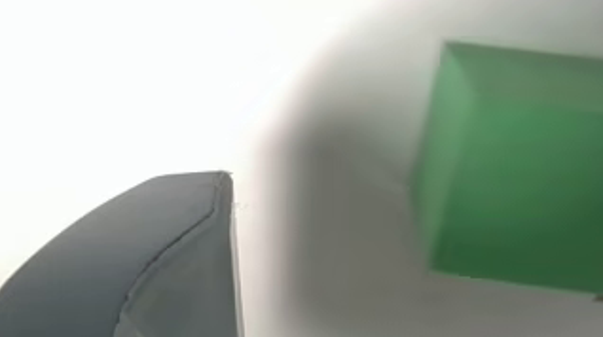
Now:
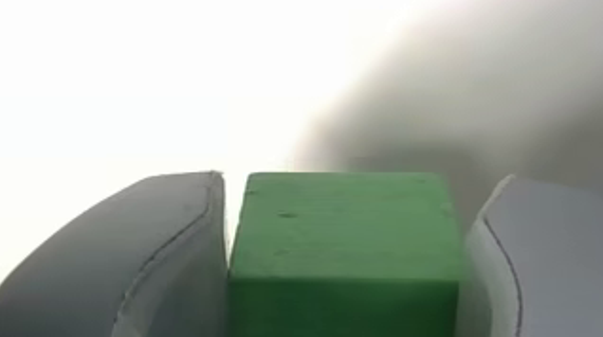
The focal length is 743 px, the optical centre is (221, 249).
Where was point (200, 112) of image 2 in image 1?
out of view
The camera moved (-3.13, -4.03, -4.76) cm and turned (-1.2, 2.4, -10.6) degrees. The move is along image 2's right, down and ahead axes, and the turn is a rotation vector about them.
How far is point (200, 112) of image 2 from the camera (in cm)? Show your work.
In image 1: out of view, so can't triangulate
Estimated depth ≈ 21.4 cm
